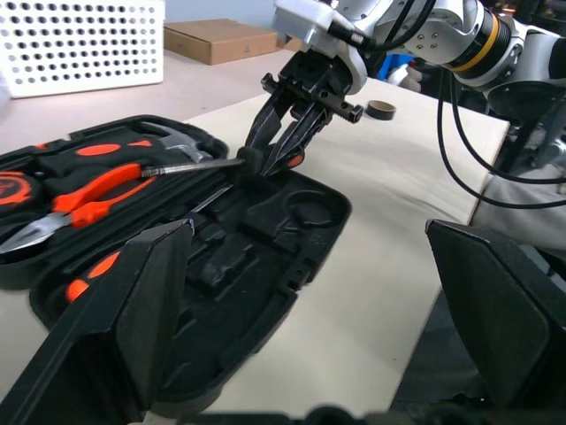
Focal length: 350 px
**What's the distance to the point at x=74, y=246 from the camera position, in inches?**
9.3 in

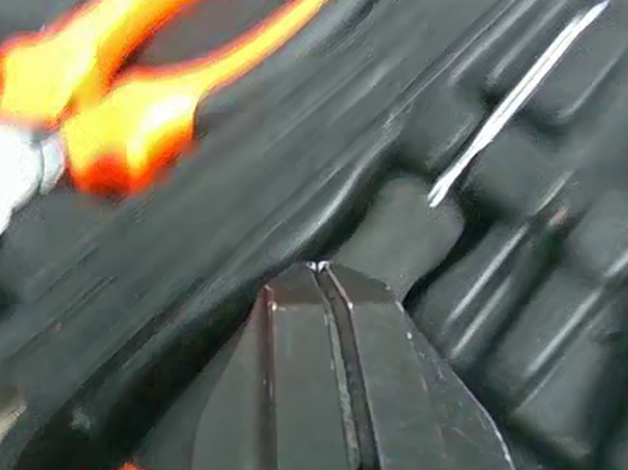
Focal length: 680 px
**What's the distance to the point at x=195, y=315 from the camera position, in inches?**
4.2 in

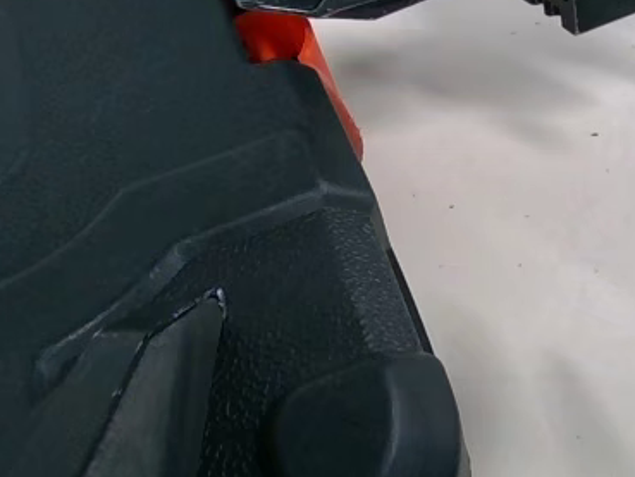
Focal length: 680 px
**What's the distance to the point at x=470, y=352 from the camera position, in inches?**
6.4 in

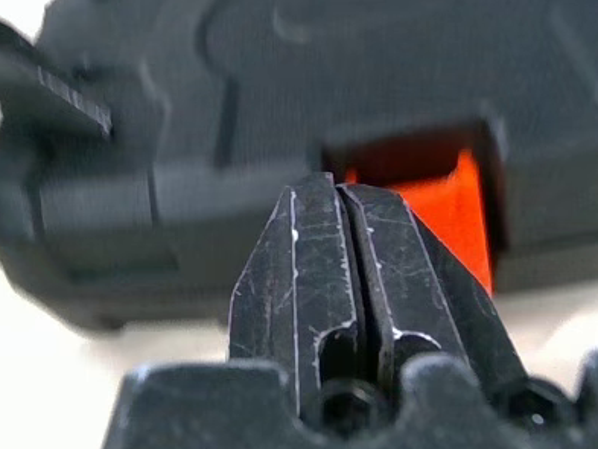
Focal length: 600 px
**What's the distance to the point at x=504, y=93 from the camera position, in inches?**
5.1 in

